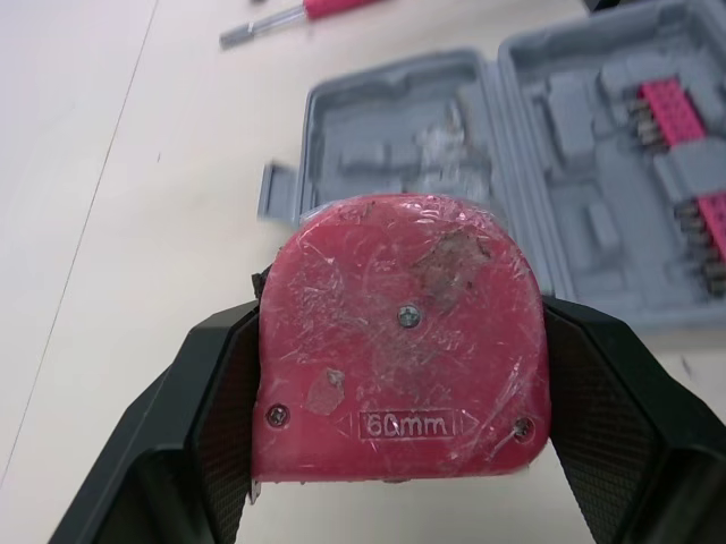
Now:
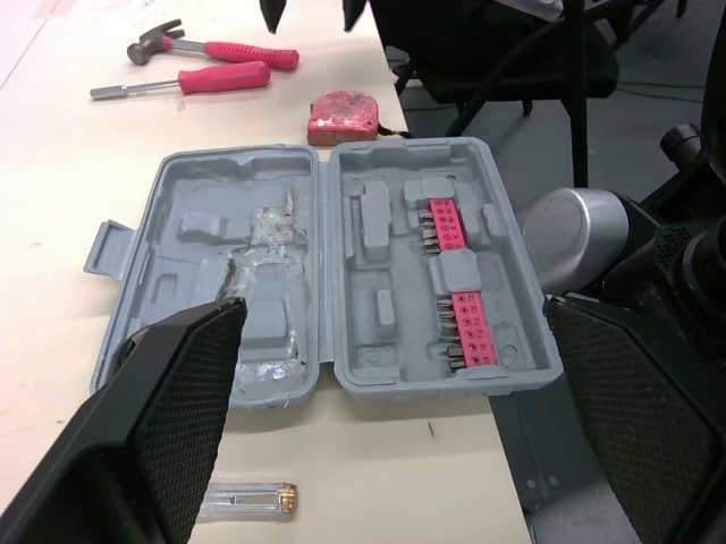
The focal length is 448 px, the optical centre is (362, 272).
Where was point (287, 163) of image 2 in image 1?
[445, 72]
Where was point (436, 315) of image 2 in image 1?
[674, 227]
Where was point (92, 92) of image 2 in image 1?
[222, 37]
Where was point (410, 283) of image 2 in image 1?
[629, 193]
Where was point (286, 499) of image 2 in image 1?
hidden
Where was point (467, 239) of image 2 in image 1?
[707, 126]
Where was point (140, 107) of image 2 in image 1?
[269, 44]
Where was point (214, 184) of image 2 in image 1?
[366, 110]
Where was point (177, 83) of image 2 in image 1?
[303, 8]
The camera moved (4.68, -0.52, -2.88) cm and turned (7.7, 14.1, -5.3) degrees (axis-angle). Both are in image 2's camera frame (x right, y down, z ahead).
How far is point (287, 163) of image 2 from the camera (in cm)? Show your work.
Same point in image 1: (445, 72)
Lens distortion: small
Corrected for the turn = (445, 72) rotated by (-7.7, -14.1, 5.3) degrees = (347, 146)
Shift in x = 347 - 287 = 60 px
Pixels from centre = 347 - 362 = -15 px
Depth = (focal length * move right - pixels from centre * move ahead) / shift = (448 * 4.68 - (-15) * (-2.88)) / 60 = (2096.64 - 43.2) / 60 = 2053.44 / 60 = 34.2 cm
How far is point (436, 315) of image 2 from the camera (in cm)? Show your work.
Same point in image 1: (674, 227)
Lens distortion: small
Corrected for the turn = (674, 227) rotated by (-7.7, -14.1, 5.3) degrees = (532, 310)
Shift in x = 532 - 436 = 96 px
Pixels from centre = 532 - 362 = 170 px
Depth = (focal length * move right - pixels from centre * move ahead) / shift = (448 * 4.68 - 170 * (-2.88)) / 96 = (2096.64 - (-489.6)) / 96 = 2586.24 / 96 = 26.9 cm
